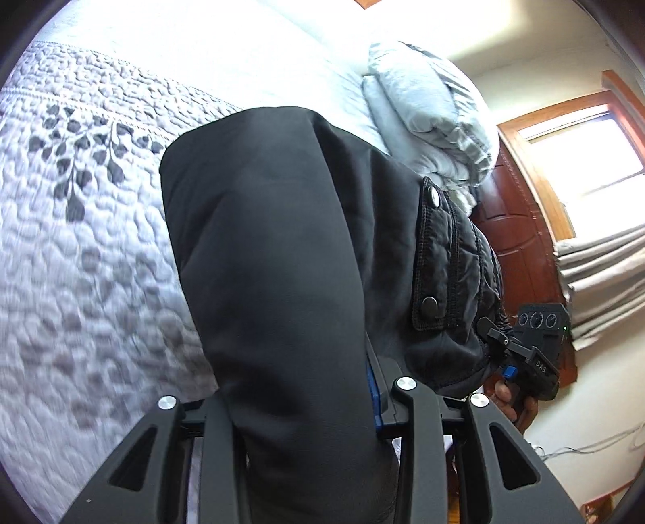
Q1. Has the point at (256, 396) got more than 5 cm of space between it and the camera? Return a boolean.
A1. True

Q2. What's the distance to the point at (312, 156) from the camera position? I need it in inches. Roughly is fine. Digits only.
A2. 4

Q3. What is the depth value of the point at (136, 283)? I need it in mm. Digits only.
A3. 161

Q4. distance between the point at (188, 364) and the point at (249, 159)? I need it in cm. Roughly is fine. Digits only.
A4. 16

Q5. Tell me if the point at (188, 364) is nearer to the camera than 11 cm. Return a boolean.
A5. False

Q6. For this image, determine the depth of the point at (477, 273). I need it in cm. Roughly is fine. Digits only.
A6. 20

